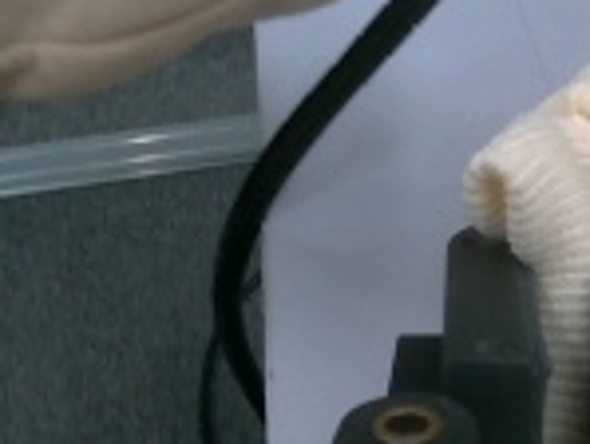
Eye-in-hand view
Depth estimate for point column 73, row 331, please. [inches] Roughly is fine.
Roughly 43 inches from the viewpoint.

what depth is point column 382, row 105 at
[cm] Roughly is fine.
31 centimetres from the camera.

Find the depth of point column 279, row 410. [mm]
Roughly 239 millimetres.

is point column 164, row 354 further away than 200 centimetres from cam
no

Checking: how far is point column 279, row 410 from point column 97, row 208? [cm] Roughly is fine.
It's about 100 centimetres.

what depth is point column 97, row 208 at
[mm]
About 1210 millimetres.

